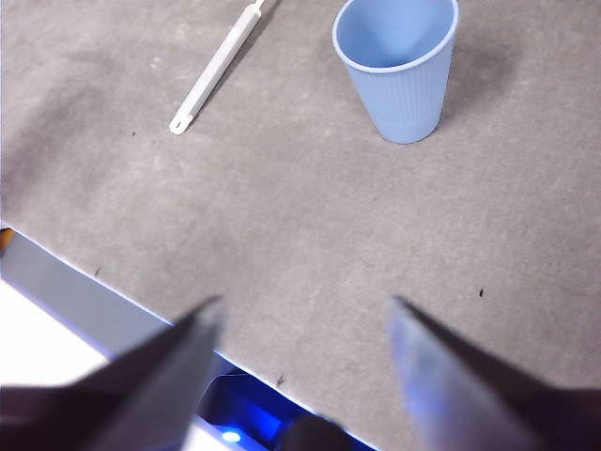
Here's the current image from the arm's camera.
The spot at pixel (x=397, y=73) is 10.0 centimeters above the table.
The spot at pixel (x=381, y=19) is 8.0 centimeters above the table.
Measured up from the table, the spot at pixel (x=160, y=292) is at 0.0 centimeters.
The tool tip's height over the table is 19.6 centimeters.
